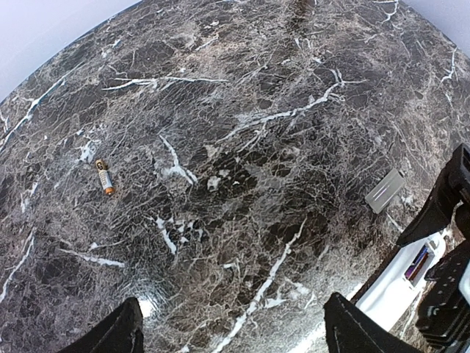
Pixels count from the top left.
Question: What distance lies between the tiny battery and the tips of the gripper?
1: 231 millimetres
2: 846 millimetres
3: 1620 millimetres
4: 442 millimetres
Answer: 1

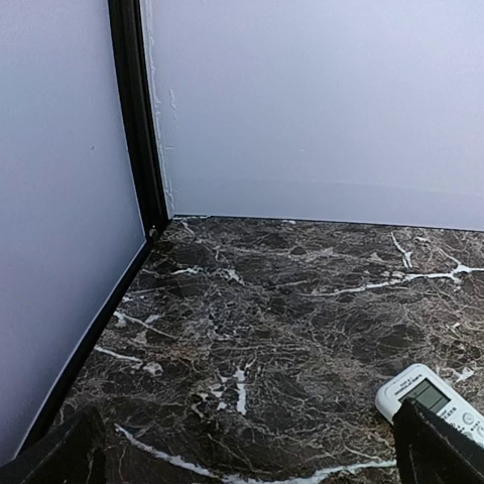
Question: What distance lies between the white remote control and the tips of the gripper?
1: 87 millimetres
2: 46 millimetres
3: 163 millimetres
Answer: 3

